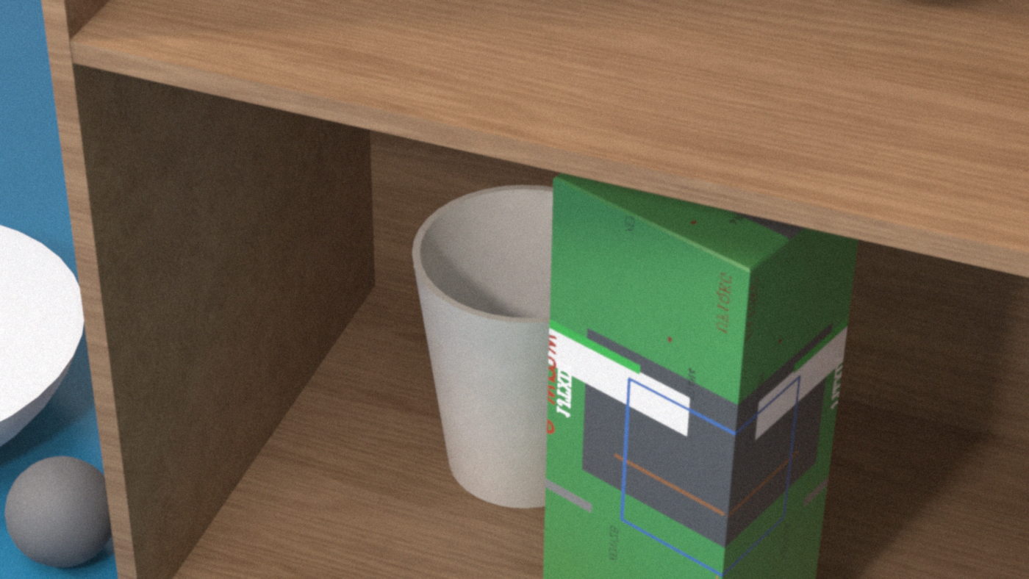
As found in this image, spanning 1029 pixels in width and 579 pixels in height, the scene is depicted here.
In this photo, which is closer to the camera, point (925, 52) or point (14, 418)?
point (925, 52)

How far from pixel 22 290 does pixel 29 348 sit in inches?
1.10

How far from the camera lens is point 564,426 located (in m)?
0.825

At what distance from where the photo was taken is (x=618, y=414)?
2.632ft

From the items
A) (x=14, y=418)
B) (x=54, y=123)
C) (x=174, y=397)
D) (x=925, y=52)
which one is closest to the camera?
(x=925, y=52)

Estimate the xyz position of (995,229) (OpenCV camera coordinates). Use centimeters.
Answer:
(13.7, -1.7, 66.4)

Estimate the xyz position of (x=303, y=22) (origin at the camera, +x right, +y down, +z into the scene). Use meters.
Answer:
(-0.068, -0.085, 0.748)

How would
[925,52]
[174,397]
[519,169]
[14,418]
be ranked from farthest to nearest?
[519,169] → [14,418] → [174,397] → [925,52]

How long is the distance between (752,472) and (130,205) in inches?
9.12

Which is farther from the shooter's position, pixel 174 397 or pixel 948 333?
pixel 948 333

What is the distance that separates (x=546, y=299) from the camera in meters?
0.967

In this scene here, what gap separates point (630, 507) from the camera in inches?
32.40

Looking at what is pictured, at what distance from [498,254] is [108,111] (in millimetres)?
226

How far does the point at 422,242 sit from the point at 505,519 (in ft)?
0.394

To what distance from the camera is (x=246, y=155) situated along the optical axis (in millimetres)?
892

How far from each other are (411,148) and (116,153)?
24.2cm

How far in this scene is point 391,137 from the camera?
101.2cm

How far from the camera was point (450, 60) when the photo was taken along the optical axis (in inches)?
28.78

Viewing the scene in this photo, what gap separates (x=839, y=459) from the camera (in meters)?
0.977

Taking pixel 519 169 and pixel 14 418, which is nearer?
pixel 14 418

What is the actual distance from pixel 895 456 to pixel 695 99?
1.020 ft

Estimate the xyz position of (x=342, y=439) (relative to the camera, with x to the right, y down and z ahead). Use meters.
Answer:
(-0.072, 0.063, 0.983)

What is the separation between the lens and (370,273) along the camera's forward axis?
3.466ft
